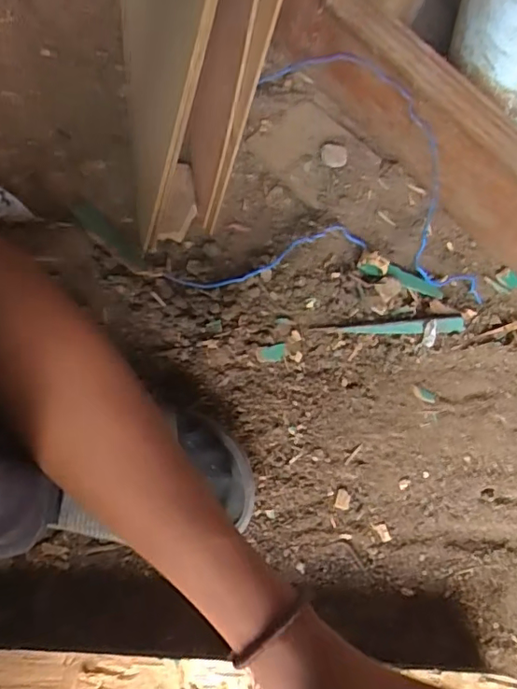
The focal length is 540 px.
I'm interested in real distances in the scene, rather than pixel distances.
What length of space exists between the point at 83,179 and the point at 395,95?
33.9 cm

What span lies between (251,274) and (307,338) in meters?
0.076

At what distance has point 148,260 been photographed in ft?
1.711

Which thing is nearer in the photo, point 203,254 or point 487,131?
point 487,131

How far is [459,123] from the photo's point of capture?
45.9 cm

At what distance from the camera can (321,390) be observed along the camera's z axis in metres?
0.476

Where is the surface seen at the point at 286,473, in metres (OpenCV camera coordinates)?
(0.023, 0.107, 0.449)

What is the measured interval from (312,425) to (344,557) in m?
0.108

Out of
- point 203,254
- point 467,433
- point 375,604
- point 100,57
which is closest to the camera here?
point 375,604

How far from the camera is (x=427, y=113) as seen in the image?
494 mm

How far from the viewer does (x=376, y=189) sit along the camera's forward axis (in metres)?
0.530

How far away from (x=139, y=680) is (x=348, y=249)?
15.21 inches

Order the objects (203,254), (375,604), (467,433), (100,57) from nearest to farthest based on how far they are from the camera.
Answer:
(375,604) < (467,433) < (203,254) < (100,57)

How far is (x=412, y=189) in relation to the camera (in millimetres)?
536

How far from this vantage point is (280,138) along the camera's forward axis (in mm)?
559

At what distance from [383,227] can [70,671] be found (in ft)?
1.457

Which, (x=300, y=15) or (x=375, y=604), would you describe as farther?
(x=300, y=15)

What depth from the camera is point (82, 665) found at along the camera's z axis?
35.7 cm

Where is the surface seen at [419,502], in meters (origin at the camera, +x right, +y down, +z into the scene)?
(0.131, 0.129, 0.440)

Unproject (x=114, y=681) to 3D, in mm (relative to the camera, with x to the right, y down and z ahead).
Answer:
(-94, 220, 353)

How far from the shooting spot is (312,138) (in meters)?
0.543

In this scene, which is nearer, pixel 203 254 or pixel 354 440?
pixel 354 440

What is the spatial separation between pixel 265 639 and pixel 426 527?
9.30 inches
